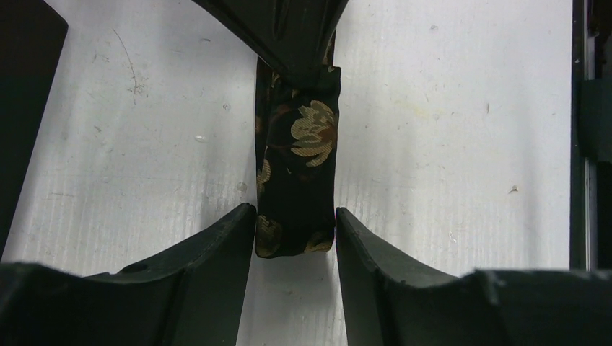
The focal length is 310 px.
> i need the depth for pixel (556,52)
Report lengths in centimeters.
19.4 cm
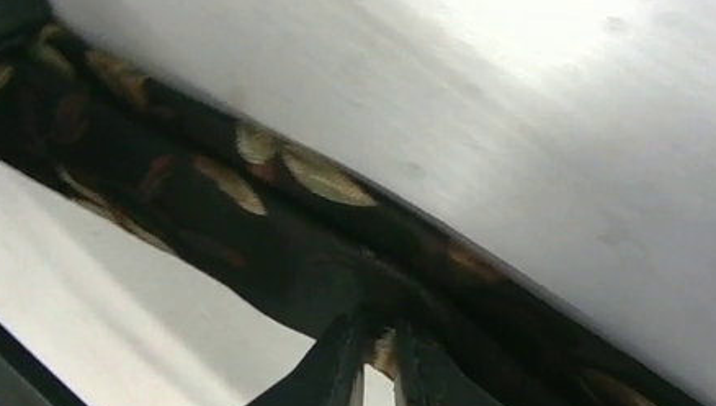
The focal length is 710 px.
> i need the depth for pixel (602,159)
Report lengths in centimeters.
11.1 cm
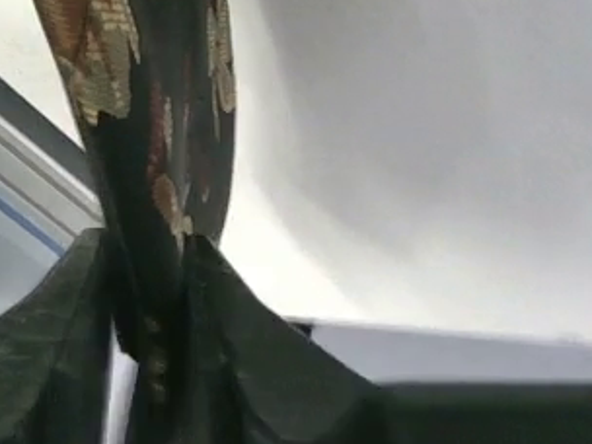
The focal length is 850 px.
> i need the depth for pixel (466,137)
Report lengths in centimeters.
18.7 cm
